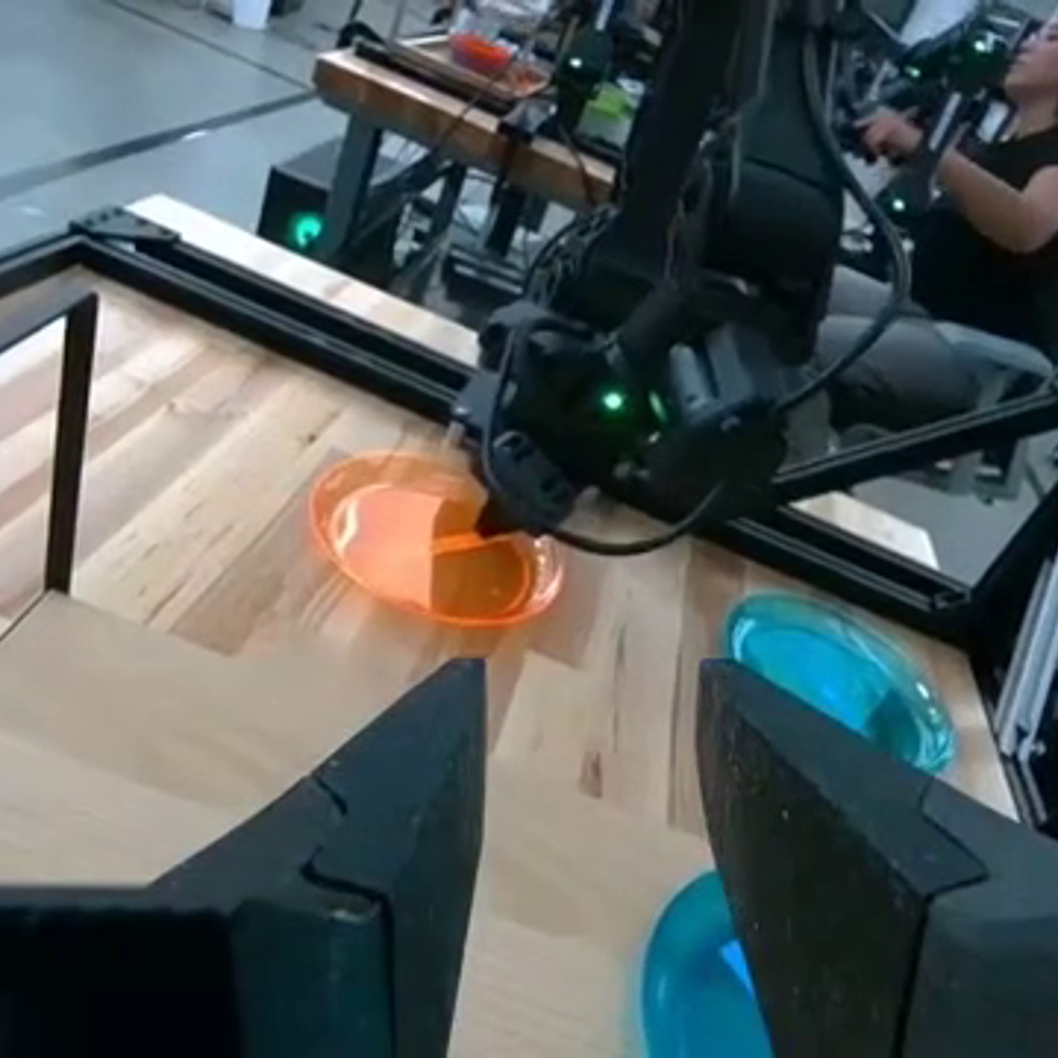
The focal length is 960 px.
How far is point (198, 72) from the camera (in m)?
4.493
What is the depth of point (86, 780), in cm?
32.7
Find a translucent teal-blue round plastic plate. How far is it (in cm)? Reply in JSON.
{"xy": [794, 642], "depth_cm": 65.5}
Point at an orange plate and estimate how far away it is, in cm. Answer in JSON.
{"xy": [398, 504], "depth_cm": 62.1}
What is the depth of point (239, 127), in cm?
404.0
